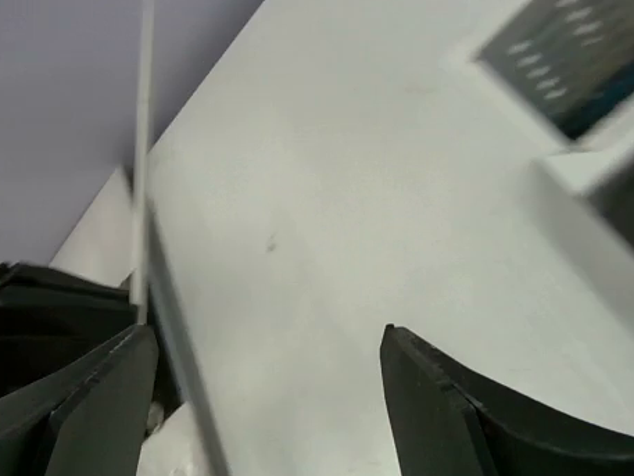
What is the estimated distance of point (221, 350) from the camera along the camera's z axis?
526 millimetres

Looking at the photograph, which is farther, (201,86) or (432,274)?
(201,86)

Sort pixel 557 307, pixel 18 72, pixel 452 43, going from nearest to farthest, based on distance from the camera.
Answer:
pixel 557 307 < pixel 452 43 < pixel 18 72

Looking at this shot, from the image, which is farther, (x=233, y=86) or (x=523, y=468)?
(x=233, y=86)

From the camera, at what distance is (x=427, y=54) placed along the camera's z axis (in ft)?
1.525

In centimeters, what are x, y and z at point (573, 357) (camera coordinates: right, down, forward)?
(14.9, 7.0, 32.9)

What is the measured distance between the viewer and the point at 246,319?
1.689 feet

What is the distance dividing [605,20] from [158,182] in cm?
53.2

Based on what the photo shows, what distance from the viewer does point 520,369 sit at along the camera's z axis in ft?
1.131

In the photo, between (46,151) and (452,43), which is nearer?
(452,43)

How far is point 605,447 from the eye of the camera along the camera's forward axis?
0.066 metres

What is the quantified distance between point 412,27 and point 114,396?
0.450 m

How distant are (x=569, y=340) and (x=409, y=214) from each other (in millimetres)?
148

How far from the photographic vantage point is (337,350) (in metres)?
0.437

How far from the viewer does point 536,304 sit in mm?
351

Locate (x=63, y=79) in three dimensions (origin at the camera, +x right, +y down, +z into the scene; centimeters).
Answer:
(-31.4, -19.6, 65.6)

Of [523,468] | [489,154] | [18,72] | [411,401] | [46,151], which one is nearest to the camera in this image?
[523,468]

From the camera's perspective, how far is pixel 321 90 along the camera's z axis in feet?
1.764

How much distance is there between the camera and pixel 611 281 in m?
0.328

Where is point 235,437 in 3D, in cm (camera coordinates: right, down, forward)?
(-7.4, 18.0, 48.1)

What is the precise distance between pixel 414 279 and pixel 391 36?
0.225 metres

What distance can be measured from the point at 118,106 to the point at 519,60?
0.566 m

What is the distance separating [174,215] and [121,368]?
1.816 ft
